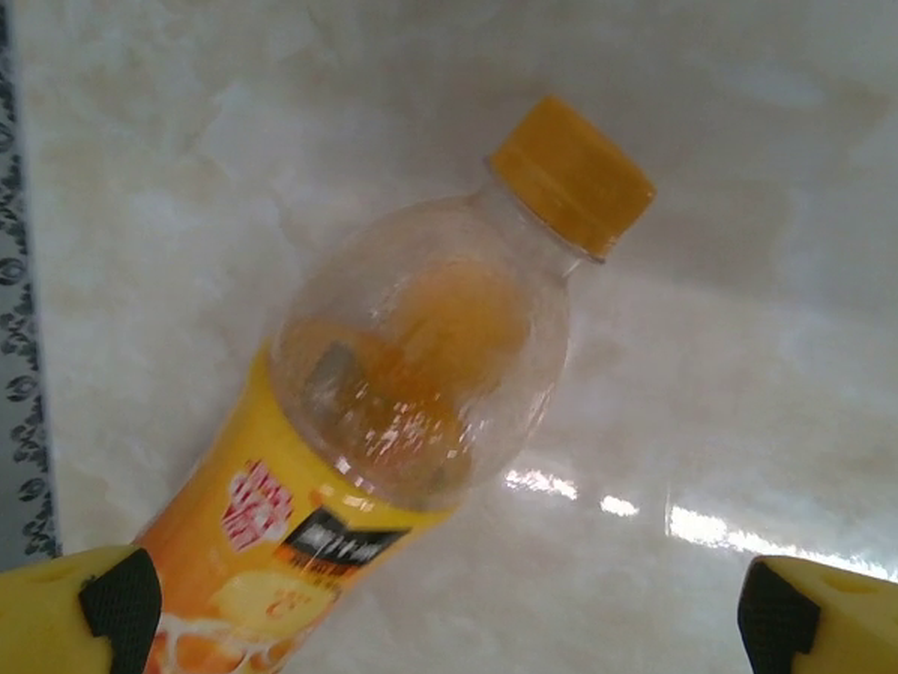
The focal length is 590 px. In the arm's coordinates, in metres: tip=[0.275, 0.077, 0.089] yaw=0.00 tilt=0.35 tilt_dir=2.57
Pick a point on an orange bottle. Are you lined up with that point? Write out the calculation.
Orange bottle: at (409, 391)
Going straight down, the gripper lands at: (528, 422)
Error right in the image: about -0.019 m
Error up in the image: about 0.020 m
Image right, in the arm's axes = (cos(yaw), sin(yaw)) = (cos(0.00), sin(0.00)) = (1.000, 0.000)
Image up, in the arm's axes = (-sin(yaw), cos(yaw)) = (0.000, 1.000)
Move = error right * image right + error up * image up = -0.019 * (1.000, 0.000) + 0.020 * (0.000, 1.000) = (-0.019, 0.020) m
New position = tip + move = (0.275, 0.077) + (-0.019, 0.020) = (0.256, 0.097) m
Distance to move = sqrt((-0.019)^2 + 0.020^2) = 0.028 m
Lined up (within 0.02 m)? 0.028 >= 0.02, so no
